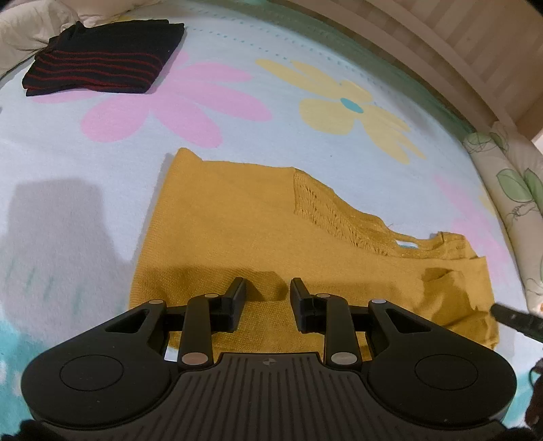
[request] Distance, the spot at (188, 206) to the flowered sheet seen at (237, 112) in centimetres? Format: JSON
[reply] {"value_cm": 14.7}
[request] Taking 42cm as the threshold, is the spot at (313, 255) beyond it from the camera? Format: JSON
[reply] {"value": false}
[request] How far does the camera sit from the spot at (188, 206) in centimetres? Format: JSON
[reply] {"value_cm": 17.4}
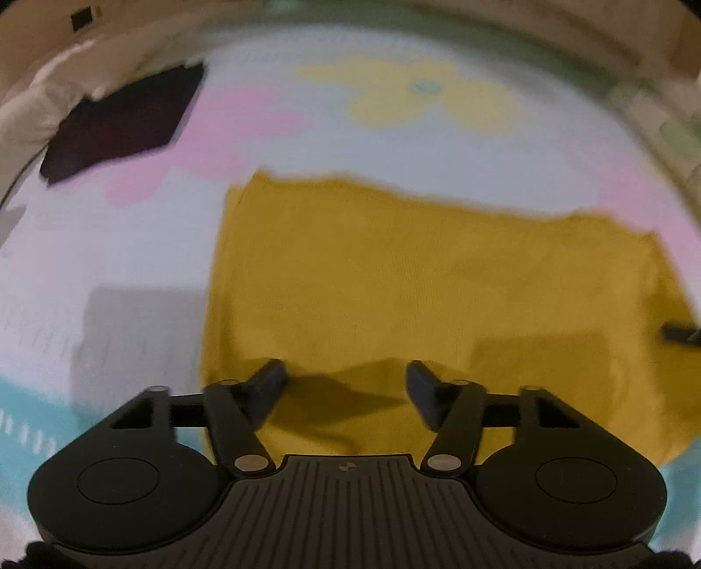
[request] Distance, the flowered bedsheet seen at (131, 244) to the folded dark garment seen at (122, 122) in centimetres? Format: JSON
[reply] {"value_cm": 21.3}
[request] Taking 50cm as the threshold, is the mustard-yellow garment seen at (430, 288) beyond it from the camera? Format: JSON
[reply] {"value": false}
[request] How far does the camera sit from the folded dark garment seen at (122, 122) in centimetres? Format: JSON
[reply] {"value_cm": 28.0}
